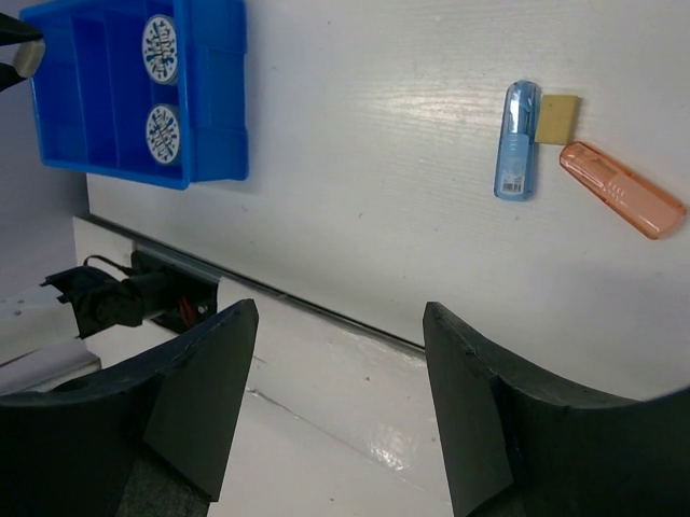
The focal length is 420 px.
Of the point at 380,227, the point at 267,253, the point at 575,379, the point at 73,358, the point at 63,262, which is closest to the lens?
the point at 575,379

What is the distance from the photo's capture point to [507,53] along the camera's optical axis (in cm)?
30.7

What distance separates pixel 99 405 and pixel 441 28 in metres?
0.352

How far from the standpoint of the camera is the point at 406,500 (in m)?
0.453

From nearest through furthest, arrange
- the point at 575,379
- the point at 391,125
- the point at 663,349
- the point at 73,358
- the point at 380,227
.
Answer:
the point at 663,349 < the point at 575,379 < the point at 391,125 < the point at 380,227 < the point at 73,358

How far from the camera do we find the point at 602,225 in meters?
0.295

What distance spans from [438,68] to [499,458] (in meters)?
0.328

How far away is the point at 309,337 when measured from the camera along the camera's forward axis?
0.475m

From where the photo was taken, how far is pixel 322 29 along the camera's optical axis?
15.40 inches

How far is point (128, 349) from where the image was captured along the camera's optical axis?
2.422ft

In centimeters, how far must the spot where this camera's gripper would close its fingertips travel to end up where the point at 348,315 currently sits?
29.9

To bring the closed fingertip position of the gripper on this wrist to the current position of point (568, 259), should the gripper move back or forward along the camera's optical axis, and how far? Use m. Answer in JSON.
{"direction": "forward", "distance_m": 0.163}

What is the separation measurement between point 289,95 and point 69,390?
0.404m

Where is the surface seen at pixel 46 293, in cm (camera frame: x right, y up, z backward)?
(-34.5, -4.3, -46.9)

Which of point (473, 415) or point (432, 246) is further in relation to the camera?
point (432, 246)

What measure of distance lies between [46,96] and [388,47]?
1.679 feet

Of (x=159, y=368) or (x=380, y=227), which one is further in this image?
(x=380, y=227)

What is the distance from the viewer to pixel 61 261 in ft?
2.471

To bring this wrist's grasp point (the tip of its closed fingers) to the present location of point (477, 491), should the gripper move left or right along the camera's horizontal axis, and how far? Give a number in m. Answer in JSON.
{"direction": "right", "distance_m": 0.030}

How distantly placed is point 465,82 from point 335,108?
12.7 cm

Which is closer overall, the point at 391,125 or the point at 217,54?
the point at 391,125

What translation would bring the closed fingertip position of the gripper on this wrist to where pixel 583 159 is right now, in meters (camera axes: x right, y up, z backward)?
(0.161, 0.084, -0.136)

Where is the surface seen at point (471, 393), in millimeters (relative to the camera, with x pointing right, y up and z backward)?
(24, -29, -87)

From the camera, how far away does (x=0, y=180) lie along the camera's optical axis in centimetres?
65.0

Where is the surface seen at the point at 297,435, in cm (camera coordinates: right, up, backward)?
(-7.3, -22.9, -53.4)

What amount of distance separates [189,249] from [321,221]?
0.801 feet

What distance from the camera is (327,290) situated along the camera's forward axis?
1.492 ft
